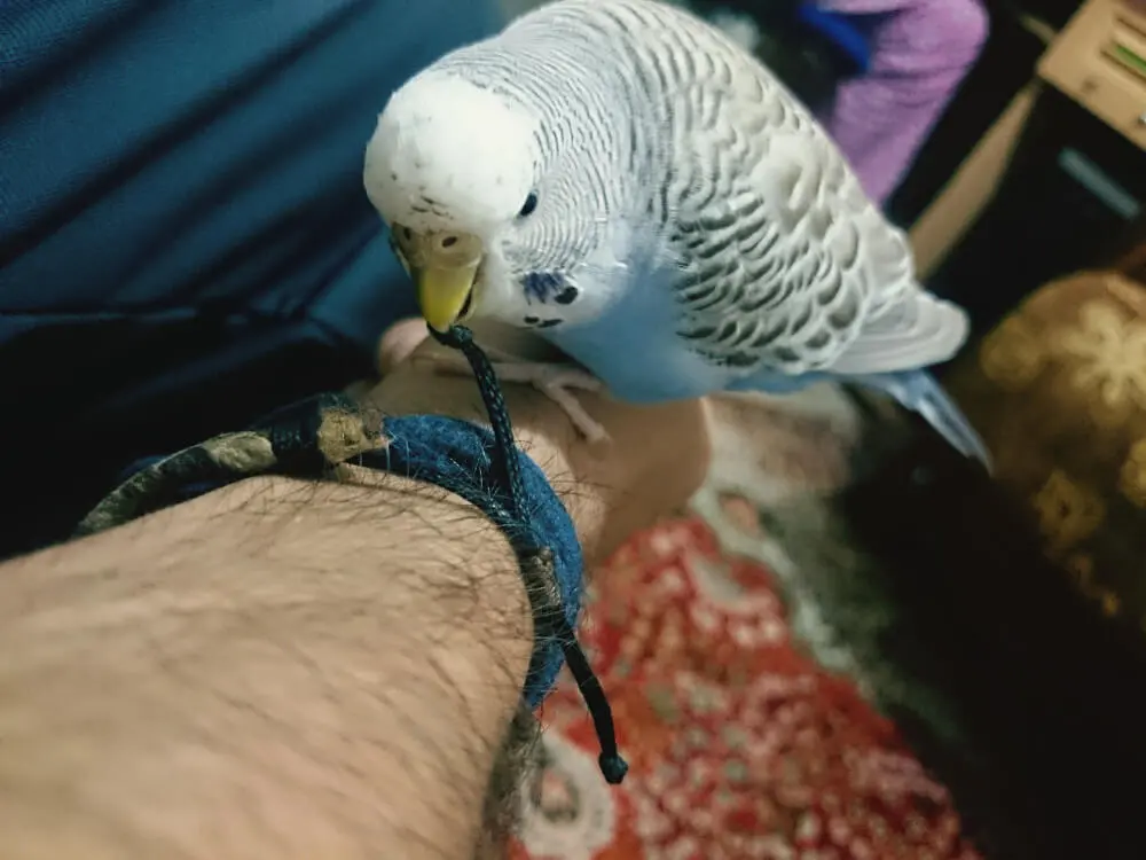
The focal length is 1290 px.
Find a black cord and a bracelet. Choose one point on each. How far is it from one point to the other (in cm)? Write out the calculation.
Black cord: at (517, 494), depth ≈ 17.4 cm
Bracelet: at (416, 460), depth ≈ 17.5 cm
Difference in the image plane ≈ 1.4 cm
Depth difference = 17.5 - 17.4 = 0.1 cm
Straight-line distance = √(difference in the image plane² + depth difference²) = √(1.4² + 0.1²) = 1.4 cm
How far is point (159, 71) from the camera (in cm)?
17.4
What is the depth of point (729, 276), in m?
0.214
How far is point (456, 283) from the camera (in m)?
0.178
